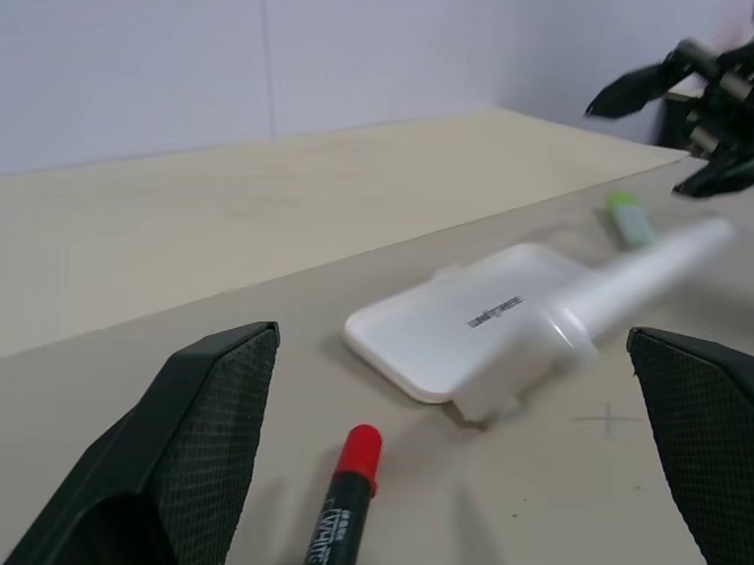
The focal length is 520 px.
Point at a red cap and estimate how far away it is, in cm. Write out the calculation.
Location: (361, 452)
Opposite edges: (342, 449), (378, 463)
Apparent size = √((378 − 342)² + (463 − 449)²) = 39 px
Physical size ≈ 1.6 cm
Depth = focal length × physical size ÷ apparent size = 520 × 1.6 ÷ 39 = 21.3 cm
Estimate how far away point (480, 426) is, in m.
0.254
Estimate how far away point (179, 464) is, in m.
0.062
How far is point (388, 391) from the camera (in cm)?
27.6
